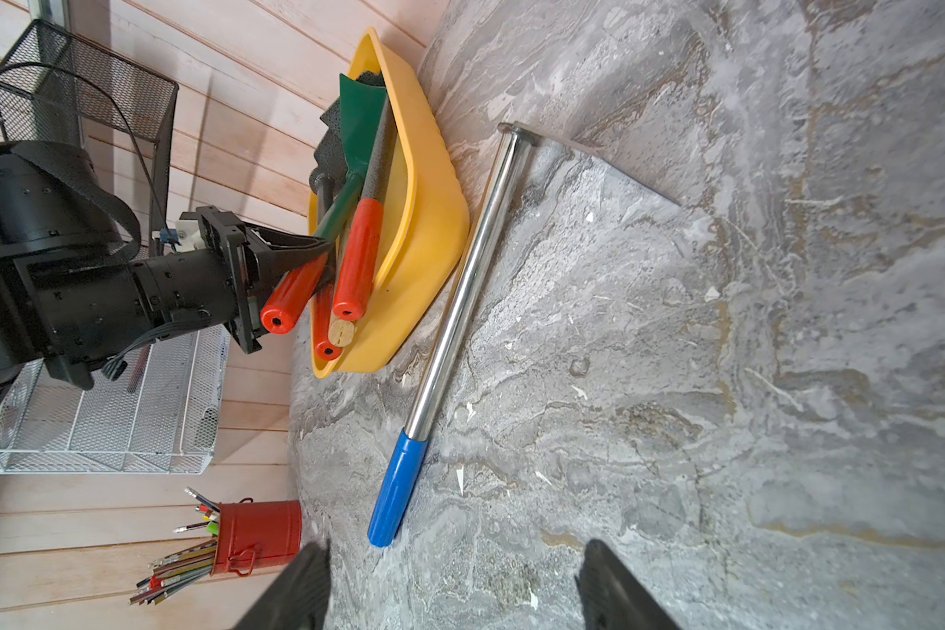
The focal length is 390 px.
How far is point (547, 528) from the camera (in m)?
0.236
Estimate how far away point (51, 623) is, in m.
0.566
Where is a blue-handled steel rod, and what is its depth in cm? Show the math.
Pixel: (449, 337)
Edge pixels: (383, 547), (521, 126)
Size in pixels = sqrt((521 - 383)^2 + (547 - 126)^2) = 443 px
Actual size ≈ 35.5 cm
Depth = focal length * actual size / size in pixels = 390 * 35.5 / 443 = 31.3 cm
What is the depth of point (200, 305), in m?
0.290
